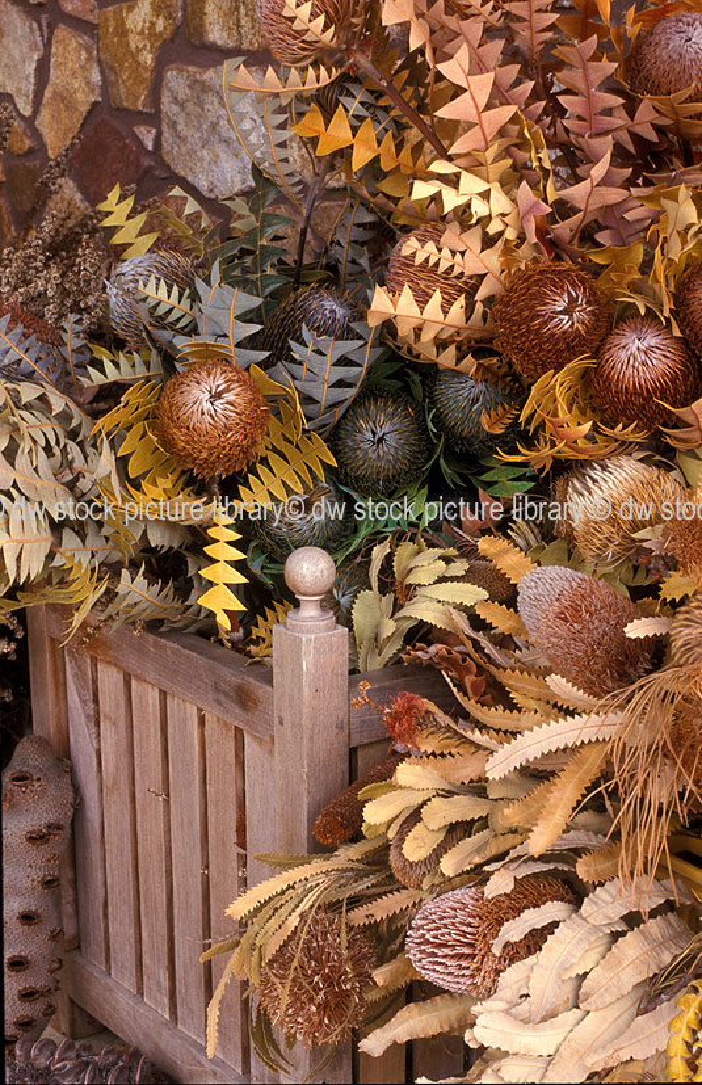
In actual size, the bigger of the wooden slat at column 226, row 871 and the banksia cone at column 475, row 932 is the wooden slat.
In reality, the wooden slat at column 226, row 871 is 25 millimeters wide.
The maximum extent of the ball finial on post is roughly 58 millimeters.
